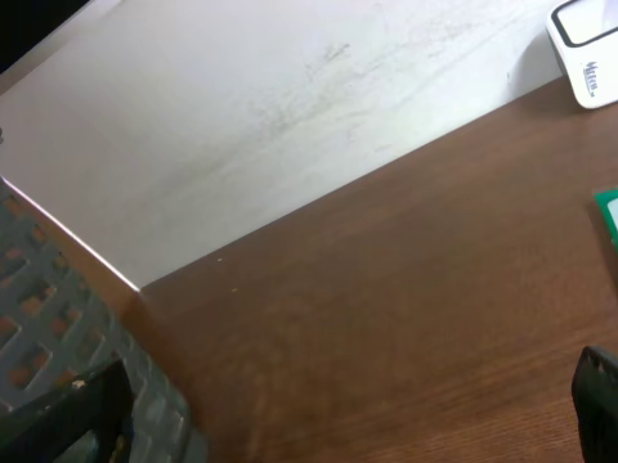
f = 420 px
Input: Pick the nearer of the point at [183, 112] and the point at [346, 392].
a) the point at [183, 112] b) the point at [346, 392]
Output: b)
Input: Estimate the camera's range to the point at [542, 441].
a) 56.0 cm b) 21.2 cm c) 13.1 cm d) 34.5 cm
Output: b)
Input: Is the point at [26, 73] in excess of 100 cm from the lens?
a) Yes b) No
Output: b)
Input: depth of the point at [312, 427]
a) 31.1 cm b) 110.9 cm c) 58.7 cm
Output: a)
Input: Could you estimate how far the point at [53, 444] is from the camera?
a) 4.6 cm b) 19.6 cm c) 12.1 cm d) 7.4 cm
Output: d)
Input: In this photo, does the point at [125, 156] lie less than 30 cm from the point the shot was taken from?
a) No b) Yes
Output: a)
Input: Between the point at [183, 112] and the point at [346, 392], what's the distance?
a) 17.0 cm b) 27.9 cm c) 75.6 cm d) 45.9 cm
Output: d)
